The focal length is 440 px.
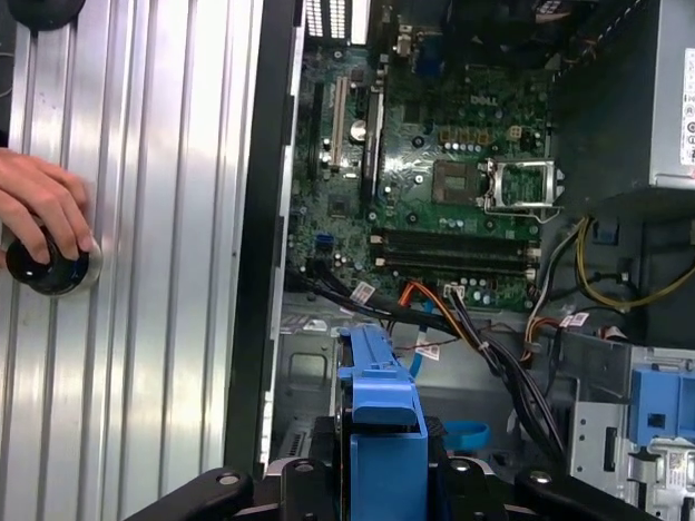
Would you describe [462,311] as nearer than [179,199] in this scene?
Yes

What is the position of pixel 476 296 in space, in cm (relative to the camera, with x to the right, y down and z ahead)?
(12.0, 3.4, 41.3)

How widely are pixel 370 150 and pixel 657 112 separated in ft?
0.649

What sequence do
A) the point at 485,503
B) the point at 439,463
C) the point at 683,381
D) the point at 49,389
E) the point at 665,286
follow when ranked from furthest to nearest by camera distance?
the point at 49,389 > the point at 665,286 > the point at 683,381 > the point at 439,463 > the point at 485,503

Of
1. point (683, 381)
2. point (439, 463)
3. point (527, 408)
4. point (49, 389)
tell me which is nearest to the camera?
point (439, 463)

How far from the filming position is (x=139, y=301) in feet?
1.441

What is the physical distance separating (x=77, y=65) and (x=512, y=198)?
45.8cm

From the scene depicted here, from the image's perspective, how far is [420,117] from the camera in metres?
0.430

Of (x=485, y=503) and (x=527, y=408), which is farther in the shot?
(x=527, y=408)

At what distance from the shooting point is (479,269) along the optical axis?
1.364 feet

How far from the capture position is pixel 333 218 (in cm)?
42.4

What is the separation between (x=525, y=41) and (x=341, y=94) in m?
0.163

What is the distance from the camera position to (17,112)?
1.464ft

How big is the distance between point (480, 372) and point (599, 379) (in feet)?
0.439

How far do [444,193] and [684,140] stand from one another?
7.38 inches

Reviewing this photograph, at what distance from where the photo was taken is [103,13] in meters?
0.452

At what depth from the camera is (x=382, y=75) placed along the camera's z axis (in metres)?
0.372

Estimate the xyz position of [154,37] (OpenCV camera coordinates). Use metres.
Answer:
(-0.198, -0.229, 0.452)

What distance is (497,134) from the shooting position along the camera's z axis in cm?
42.9

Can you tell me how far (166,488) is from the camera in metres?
0.431

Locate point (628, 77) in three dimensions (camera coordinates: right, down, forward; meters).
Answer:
(0.204, -0.133, 0.320)

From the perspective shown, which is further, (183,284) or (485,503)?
(183,284)

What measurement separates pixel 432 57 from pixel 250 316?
11.92 inches
